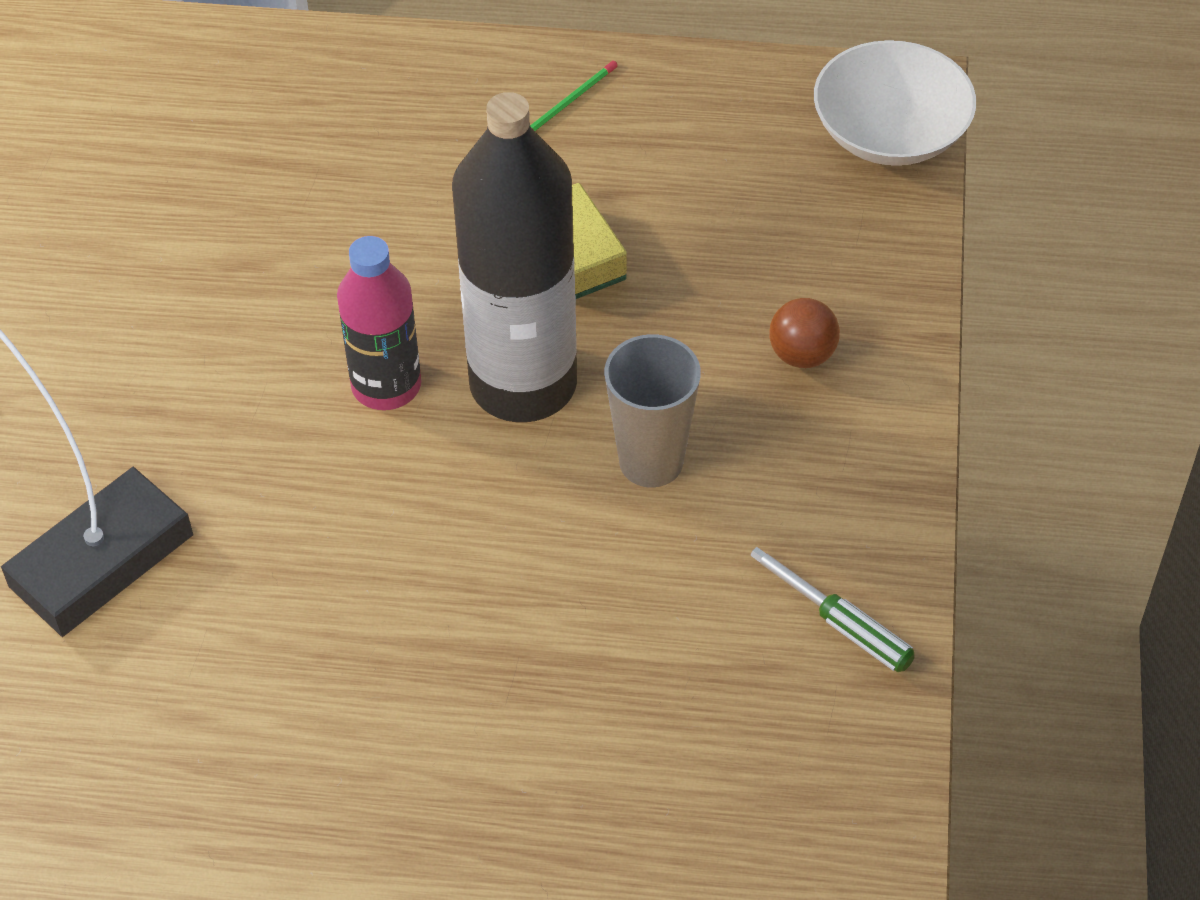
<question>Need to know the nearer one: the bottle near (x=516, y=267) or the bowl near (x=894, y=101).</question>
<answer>I'd say the bottle.</answer>
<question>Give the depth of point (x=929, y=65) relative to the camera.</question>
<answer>It's about 208 centimetres away.</answer>
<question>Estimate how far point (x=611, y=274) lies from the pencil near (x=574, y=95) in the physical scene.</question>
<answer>Around 22 centimetres.</answer>
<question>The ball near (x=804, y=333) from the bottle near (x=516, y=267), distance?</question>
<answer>It comes to 27 centimetres.</answer>
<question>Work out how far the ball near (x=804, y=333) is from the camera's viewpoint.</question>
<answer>Approximately 188 centimetres.</answer>
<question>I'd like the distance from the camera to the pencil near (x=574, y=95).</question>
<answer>Its depth is about 209 centimetres.</answer>
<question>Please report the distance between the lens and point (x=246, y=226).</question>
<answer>It's about 201 centimetres away.</answer>
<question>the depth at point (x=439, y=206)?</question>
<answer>Roughly 203 centimetres.</answer>
